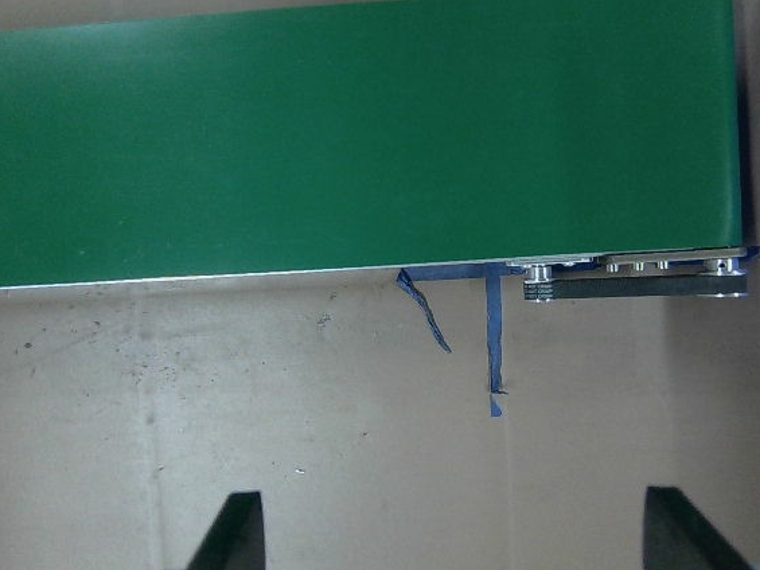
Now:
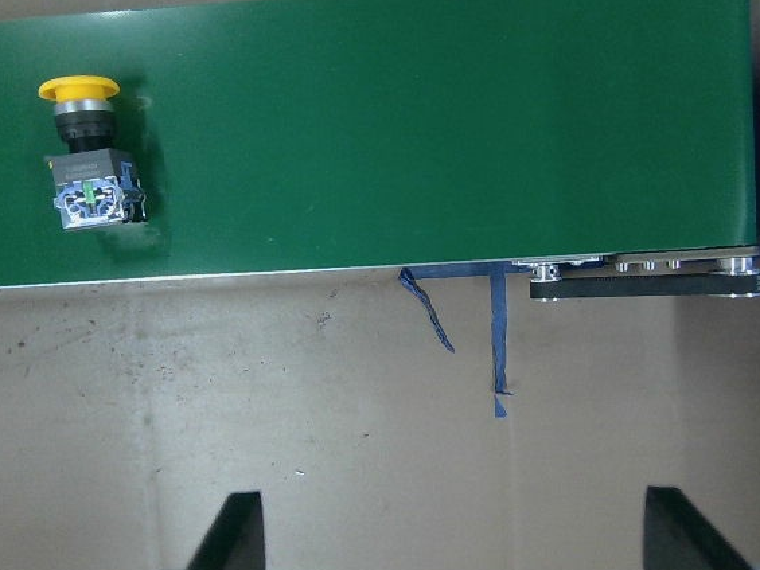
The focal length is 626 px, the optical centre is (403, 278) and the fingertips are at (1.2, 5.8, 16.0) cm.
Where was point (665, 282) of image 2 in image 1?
[654, 283]
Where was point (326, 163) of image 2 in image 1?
[326, 167]
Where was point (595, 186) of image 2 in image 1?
[587, 189]
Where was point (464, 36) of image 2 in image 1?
[461, 46]
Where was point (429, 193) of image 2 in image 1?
[427, 195]
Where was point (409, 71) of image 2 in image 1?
[408, 79]
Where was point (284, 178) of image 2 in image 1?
[285, 181]
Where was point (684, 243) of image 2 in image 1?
[672, 244]
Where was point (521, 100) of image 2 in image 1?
[517, 107]
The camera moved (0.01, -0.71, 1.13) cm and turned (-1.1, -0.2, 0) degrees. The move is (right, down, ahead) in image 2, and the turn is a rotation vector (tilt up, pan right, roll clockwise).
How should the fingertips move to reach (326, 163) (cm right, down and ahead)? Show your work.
Same point in image 1: (326, 167)
Lens distortion: small
Corrected for the turn = (326, 167) rotated by (1.1, 0.2, 0) degrees = (328, 155)
Parallax in y = 155 - 163 = -8 px, too small to triangulate
Estimated depth ≈ 34.6 cm
Right of the camera = (x - centre x) * depth / focal length = (326 - 403) * 34.6 / 626 = -4.3 cm
Down from the camera = (y - centre y) * depth / focal length = (163 - 278) * 34.6 / 626 = -6.4 cm
Offset = (right, down, depth) - fingertips = (-4.3, -6.4, 34.6) - (1.2, 5.8, 16.0) = (-5.5, -12.2, 18.6) cm
Would closing now pinch that exact spot? no
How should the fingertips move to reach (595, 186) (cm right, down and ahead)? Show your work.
Same point in image 1: (587, 189)
Lens distortion: small
Corrected for the turn = (587, 189) rotated by (1.1, 0.2, 0) degrees = (590, 177)
Parallax in y = 177 - 186 = -9 px, too small to triangulate
Estimated depth ≈ 33.9 cm
Right of the camera = (x - centre x) * depth / focal length = (595 - 403) * 33.9 / 626 = 10.4 cm
Down from the camera = (y - centre y) * depth / focal length = (186 - 278) * 33.9 / 626 = -5.0 cm
Offset = (right, down, depth) - fingertips = (10.4, -5.0, 33.9) - (1.2, 5.8, 16.0) = (9.2, -10.8, 17.9) cm
Would closing now pinch that exact spot? no
